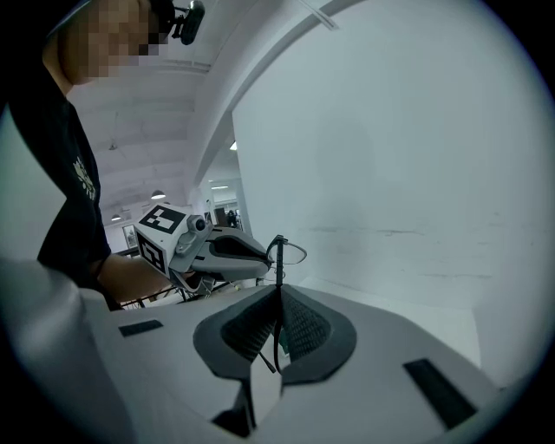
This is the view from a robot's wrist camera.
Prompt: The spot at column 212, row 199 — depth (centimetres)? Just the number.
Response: 411.9

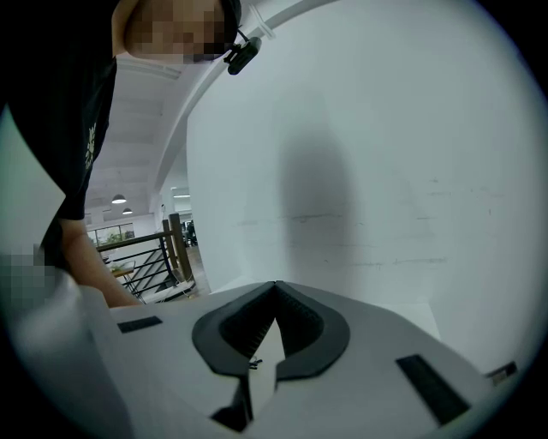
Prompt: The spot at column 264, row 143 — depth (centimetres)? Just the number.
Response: 46.8

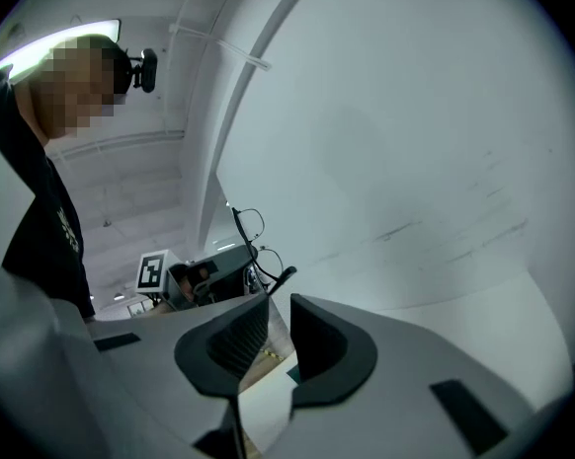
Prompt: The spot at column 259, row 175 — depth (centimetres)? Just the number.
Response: 84.0

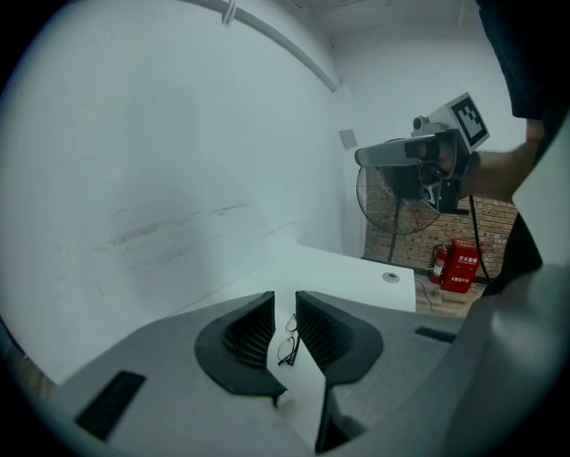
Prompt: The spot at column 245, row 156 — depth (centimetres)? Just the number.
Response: 49.6

